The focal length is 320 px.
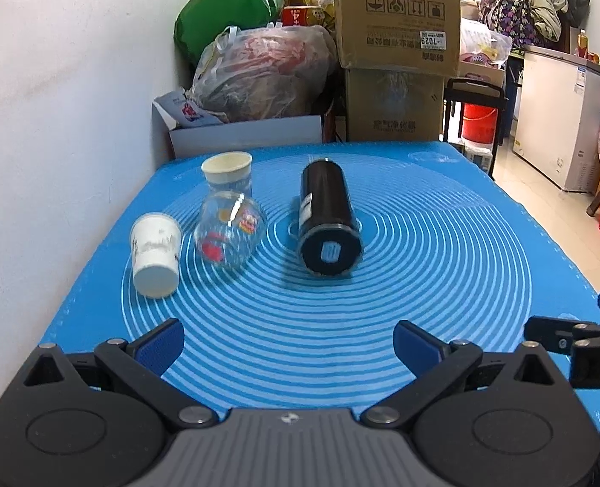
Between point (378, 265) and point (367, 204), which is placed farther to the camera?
point (367, 204)

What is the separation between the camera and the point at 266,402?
0.750 feet

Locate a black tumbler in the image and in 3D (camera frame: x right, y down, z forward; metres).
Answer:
(328, 216), at (0.029, -0.028, 0.327)

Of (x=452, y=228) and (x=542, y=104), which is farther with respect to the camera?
(x=542, y=104)

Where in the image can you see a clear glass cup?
[230,230]

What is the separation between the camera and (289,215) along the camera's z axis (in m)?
0.454

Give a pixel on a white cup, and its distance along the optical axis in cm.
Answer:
[155, 254], 31.2 cm

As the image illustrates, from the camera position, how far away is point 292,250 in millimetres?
389

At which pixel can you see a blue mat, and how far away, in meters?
(417,267), 0.348 meters

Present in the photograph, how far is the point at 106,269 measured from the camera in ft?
1.238

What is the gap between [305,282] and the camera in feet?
1.119

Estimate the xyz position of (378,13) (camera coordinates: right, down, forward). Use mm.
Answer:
(162, -465, 507)

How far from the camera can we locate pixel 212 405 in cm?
22.6

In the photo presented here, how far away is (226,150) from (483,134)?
2.164 m

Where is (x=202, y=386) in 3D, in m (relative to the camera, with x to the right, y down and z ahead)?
(-0.082, 0.121, 0.241)

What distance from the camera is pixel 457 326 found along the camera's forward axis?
0.896 feet

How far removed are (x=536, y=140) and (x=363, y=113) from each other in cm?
175.8

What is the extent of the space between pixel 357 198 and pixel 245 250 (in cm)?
22.0

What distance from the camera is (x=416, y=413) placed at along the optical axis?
60 mm

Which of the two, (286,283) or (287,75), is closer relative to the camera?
(286,283)

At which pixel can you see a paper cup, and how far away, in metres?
(228,173), 0.399 metres

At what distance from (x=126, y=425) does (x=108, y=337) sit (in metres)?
0.293
